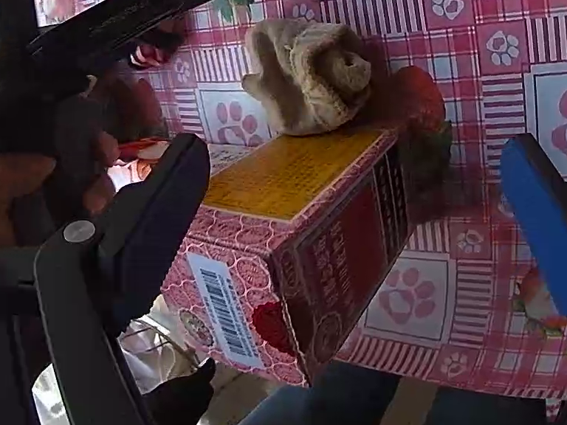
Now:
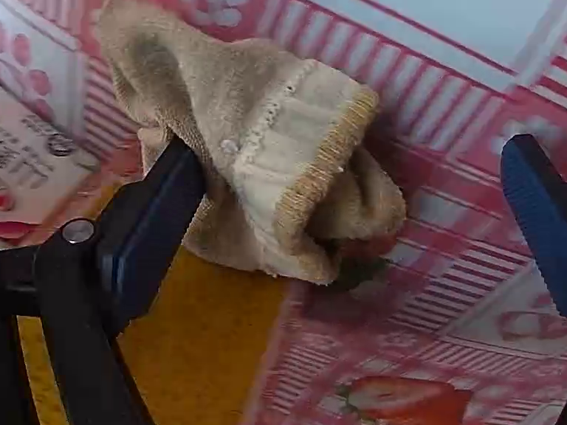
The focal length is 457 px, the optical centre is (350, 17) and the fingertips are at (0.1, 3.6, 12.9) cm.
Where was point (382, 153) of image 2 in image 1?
[386, 49]
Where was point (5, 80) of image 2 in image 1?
[230, 140]
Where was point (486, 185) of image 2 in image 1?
[451, 35]
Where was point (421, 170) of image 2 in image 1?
[420, 46]
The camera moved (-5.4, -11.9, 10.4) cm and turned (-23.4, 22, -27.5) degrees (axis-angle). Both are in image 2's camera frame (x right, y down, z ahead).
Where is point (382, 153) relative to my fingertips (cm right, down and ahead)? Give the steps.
Match in image 1: (386, 49)
Lens distortion: small
With the camera's turn undone = (386, 49) rotated by (23.4, -22, 27.5) degrees = (235, -172)
Shift in y = -172 - 153 = -325 px
Pixels from centre = -172 - 17 = -189 px
Depth = (focal length · move down - pixels from centre · move ahead) / shift = (457 · (-11.9) - (-189) · 10.4) / (-325) = (-5438.3 - (-1965.6)) / (-325) = -3472.7 / (-325) = 10.7 cm
Right of the camera = (x - centre x) · depth / focal length = (382 - 350) · 10.7 / 457 = 0.7 cm
Down from the camera = (y - centre y) · depth / focal length = (153 - 17) · 10.7 / 457 = 3.2 cm
Offset = (right, down, depth) - fingertips = (0.7, 3.2, 10.7) - (0.1, 3.6, 12.9) = (0.6, -0.4, -2.2) cm
Between the fingers? yes
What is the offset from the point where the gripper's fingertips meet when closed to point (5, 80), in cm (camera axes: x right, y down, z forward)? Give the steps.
Match in image 1: (230, 140)
Lens distortion: significant, but it mostly cancels in the depth
With the camera's turn undone = (230, 140) rotated by (23.4, -22, 27.5) degrees = (6, -173)
Shift in y = -173 - 80 = -253 px
Pixels from centre = -173 - 17 = -190 px
Depth = (focal length · move down - pixels from centre · move ahead) / shift = (457 · (-11.9) - (-190) · 10.4) / (-253) = (-5438.3 - (-1976)) / (-253) = -3462.3 / (-253) = 13.7 cm
Right of the camera ≈ -13.2 cm
Down from the camera ≈ 2.4 cm
Offset = (right, down, depth) - fingertips = (-13.2, 2.4, 13.7) - (0.1, 3.6, 12.9) = (-13.3, -1.2, 0.8) cm
Between the fingers? no
